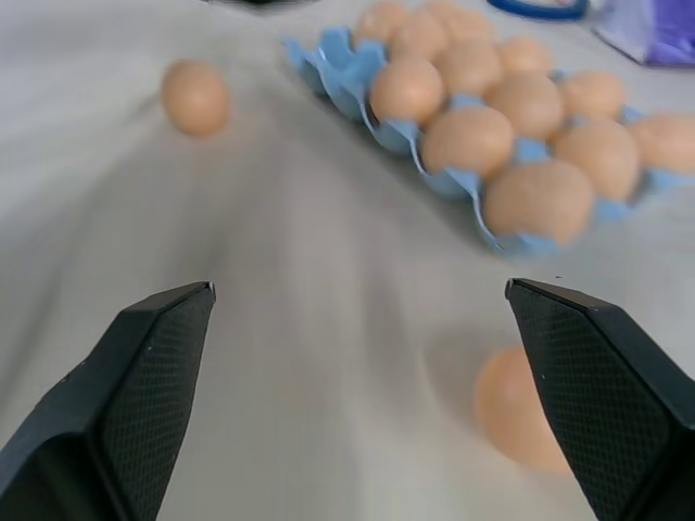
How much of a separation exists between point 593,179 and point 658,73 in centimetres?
27.4

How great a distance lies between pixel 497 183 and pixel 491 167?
1.0cm

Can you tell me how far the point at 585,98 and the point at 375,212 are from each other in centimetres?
13.7

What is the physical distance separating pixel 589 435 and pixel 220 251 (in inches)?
6.50

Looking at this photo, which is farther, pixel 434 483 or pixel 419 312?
pixel 419 312

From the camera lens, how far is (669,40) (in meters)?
0.375

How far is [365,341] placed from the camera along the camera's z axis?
0.170 meters

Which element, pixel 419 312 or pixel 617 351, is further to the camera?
pixel 419 312

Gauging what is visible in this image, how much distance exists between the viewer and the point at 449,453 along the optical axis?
0.140 m

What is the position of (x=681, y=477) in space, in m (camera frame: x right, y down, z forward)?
(0.044, 0.029, 0.055)

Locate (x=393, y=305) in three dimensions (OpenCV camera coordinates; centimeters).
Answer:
(2.2, 2.1, 18.3)

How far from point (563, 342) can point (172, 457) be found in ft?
0.244

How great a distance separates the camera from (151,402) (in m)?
0.067

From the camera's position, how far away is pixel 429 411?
150 millimetres

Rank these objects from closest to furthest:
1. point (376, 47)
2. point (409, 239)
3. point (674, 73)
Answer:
point (409, 239) → point (376, 47) → point (674, 73)

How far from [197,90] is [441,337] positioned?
0.194 m

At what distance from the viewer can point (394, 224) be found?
220mm

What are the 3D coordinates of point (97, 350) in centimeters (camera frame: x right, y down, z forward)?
(-3.8, 1.4, 6.5)

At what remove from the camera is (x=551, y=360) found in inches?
3.29

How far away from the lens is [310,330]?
172 millimetres

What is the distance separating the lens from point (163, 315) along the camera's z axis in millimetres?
74

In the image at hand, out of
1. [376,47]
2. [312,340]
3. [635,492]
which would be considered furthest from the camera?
[376,47]

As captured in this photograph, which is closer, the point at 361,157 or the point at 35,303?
the point at 35,303
